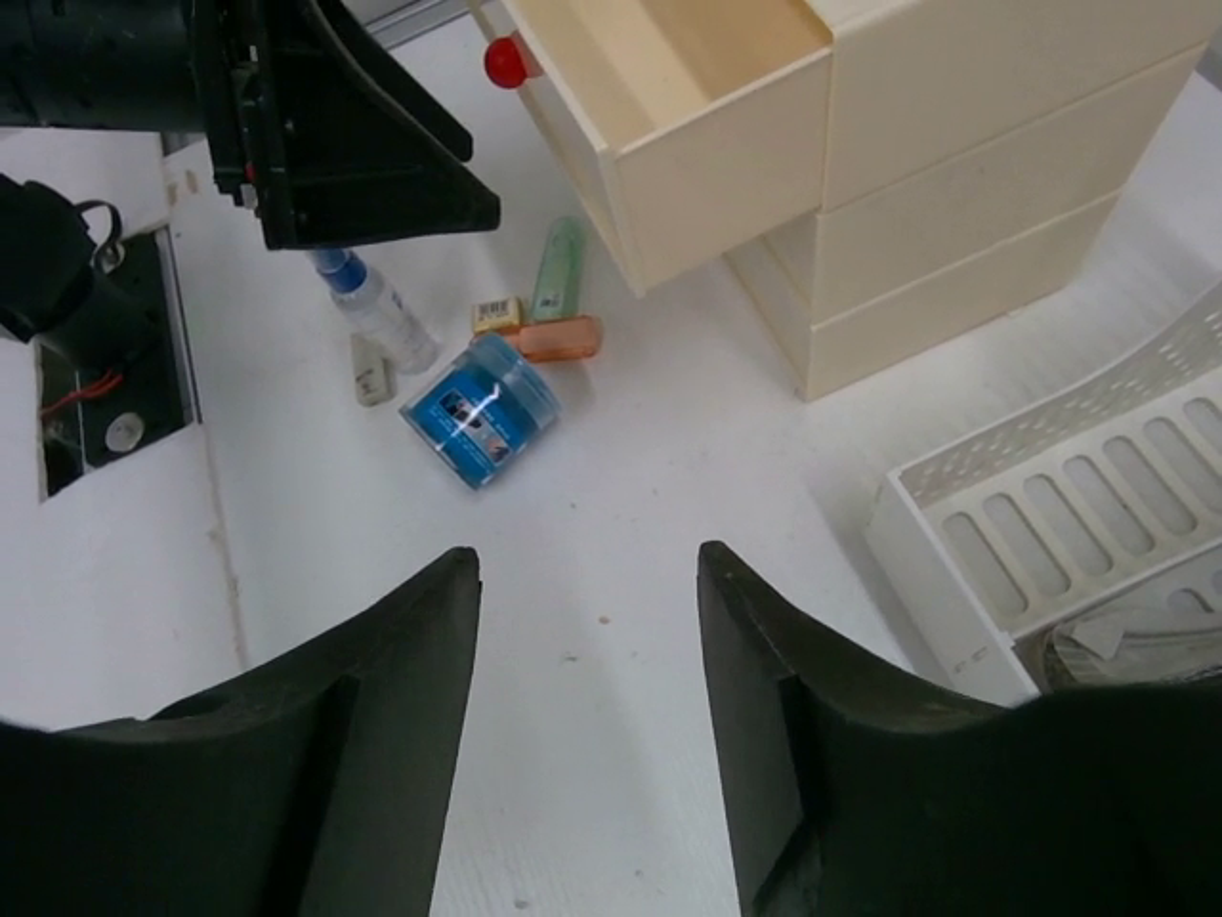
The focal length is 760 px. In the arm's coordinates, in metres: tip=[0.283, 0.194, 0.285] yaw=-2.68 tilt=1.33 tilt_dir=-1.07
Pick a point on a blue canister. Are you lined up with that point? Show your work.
Blue canister: pixel (489, 405)
Where the gripper would land if lowered straight down: (687, 726)
Gap right in the image: about -0.094 m
Gap up in the image: about 0.162 m
Image right, in the arm's axes = (cos(yaw), sin(yaw)) = (cos(-2.68), sin(-2.68)) = (-0.895, -0.445)
Image up, in the arm's axes = (-sin(yaw), cos(yaw)) = (0.445, -0.895)
Move = gap right * image right + gap up * image up = -0.094 * (-0.895, -0.445) + 0.162 * (0.445, -0.895) = (0.156, -0.103) m
New position = tip + move = (0.283, 0.194) + (0.156, -0.103) = (0.439, 0.091) m
Length of the move = sqrt(0.156^2 + (-0.103)^2) = 0.187 m
Lined up (within 0.02 m)? 0.187 >= 0.02, so no
